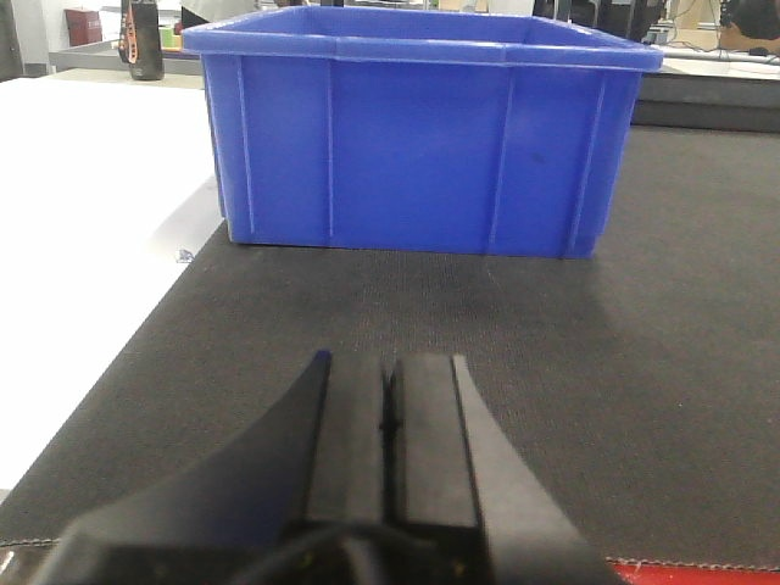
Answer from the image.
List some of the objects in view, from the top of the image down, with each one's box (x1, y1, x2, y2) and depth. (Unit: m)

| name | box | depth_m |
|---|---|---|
| blue plastic bin | [184, 7, 662, 257] | 0.464 |
| black mat | [0, 129, 780, 567] | 0.357 |

